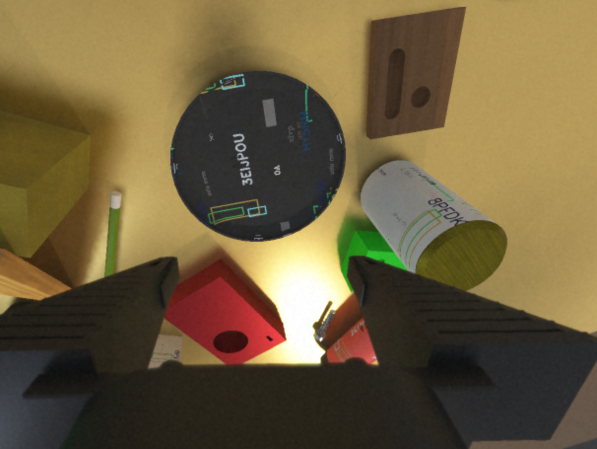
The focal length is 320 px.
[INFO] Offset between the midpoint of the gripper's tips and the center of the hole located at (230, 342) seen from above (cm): 23.5 cm
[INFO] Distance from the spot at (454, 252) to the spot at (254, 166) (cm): 17.5 cm
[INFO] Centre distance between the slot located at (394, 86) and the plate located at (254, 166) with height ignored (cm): 12.7 cm
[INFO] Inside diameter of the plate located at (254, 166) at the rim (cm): 14.9 cm
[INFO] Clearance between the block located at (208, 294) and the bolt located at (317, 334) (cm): 4.6 cm
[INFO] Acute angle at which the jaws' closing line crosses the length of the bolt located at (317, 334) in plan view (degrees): 73 degrees
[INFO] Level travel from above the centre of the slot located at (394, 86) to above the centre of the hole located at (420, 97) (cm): 2.6 cm
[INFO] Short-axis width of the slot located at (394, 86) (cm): 1.3 cm
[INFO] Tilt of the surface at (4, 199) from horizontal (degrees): 0 degrees
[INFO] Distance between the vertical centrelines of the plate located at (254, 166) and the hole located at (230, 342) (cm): 21.0 cm
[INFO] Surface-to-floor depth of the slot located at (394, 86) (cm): 0.8 cm
